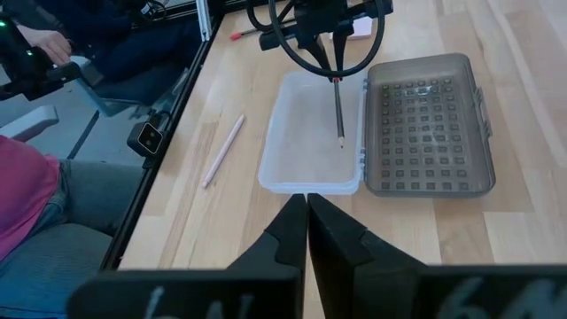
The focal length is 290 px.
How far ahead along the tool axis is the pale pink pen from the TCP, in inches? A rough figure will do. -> 14
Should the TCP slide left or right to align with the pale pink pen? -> left
